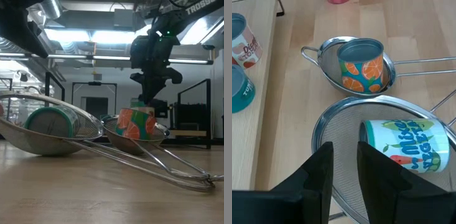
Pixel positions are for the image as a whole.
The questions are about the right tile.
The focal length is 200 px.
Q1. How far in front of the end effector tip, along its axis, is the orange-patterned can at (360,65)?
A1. 174 mm.

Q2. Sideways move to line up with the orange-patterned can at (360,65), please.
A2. 36 mm right.

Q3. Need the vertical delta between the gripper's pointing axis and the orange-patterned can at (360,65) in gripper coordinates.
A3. 25 mm up.

